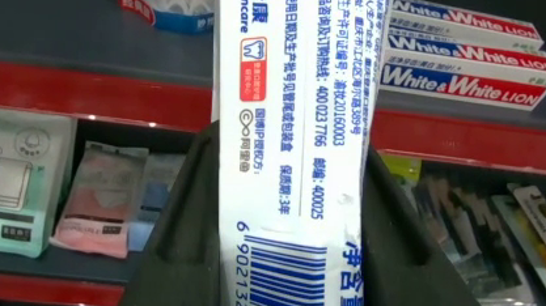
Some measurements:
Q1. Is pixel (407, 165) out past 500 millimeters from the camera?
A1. Yep.

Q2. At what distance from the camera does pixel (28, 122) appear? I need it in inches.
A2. 25.8 inches.

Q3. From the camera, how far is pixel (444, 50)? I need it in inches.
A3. 15.1 inches.

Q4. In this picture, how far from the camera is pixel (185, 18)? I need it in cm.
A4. 39.3 centimeters.

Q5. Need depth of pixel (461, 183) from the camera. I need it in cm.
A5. 88.0 centimeters.

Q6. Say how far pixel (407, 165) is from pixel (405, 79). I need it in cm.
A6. 44.4 centimeters.

